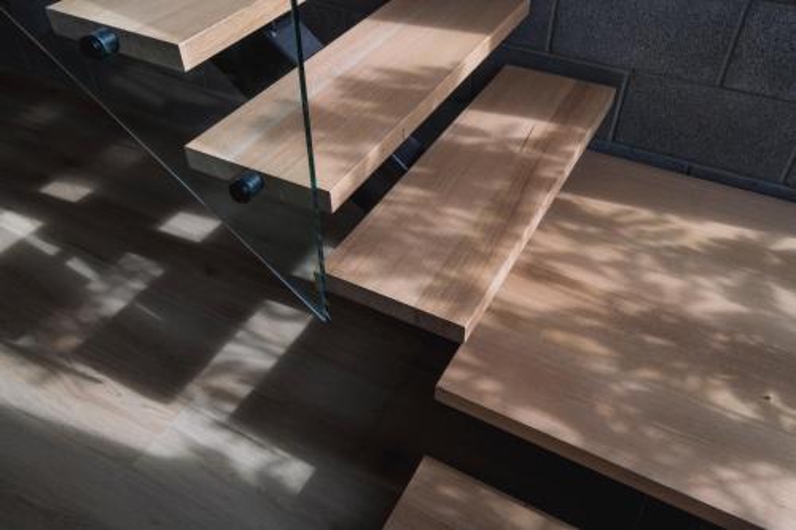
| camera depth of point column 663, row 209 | 8.5 ft |
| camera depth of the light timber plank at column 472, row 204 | 7.8 ft |
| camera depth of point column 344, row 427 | 8.7 ft |
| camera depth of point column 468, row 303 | 7.0 ft |
